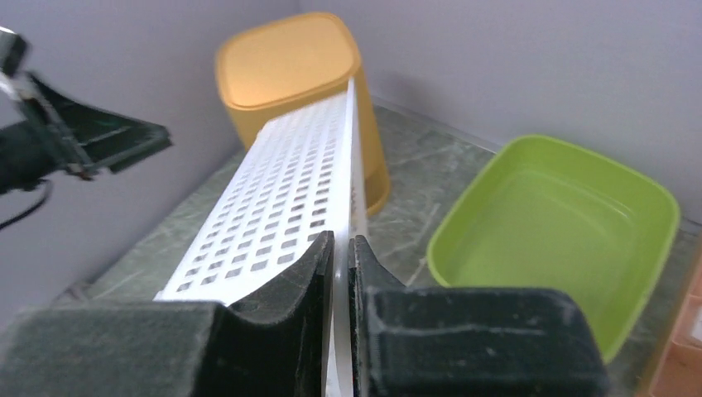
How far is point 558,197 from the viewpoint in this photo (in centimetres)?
65.4

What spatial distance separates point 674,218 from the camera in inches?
21.00

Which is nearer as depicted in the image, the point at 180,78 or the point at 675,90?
the point at 675,90

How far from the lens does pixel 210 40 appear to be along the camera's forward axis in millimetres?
699

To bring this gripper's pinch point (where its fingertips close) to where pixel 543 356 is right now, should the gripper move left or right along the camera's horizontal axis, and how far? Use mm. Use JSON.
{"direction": "right", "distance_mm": 22}

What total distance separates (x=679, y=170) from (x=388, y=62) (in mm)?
560

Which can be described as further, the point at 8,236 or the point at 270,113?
the point at 8,236

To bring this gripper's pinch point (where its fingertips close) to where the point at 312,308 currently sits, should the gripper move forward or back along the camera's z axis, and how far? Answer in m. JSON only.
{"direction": "back", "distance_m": 0.073}

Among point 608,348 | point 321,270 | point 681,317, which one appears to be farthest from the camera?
point 681,317

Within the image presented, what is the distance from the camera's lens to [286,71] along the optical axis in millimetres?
496

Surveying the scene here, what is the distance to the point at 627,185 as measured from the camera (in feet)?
1.961

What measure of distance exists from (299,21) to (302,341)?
1.947ft

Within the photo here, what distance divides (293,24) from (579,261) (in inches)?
23.59

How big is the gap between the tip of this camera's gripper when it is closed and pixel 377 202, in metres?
0.542

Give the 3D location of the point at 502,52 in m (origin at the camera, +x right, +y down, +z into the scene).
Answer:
(0.248, -0.247, 0.610)

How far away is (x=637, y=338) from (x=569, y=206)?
0.748 ft

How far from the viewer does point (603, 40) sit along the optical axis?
1.639ft

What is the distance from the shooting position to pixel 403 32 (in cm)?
71.2

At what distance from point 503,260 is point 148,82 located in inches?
27.49

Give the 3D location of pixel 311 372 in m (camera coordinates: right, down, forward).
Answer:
(-0.010, 0.038, 0.077)

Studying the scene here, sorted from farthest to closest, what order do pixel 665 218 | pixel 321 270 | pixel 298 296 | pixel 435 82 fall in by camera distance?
1. pixel 435 82
2. pixel 665 218
3. pixel 321 270
4. pixel 298 296

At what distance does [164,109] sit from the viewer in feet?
2.246

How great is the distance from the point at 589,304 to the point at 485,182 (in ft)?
0.814

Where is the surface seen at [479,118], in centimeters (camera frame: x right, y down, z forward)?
(25.4, -16.2, 74.5)

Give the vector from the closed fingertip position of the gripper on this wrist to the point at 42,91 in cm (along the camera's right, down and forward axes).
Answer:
(-28.0, -11.4, 17.3)

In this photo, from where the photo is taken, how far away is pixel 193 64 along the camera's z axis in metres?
0.692

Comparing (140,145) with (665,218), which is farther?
(665,218)
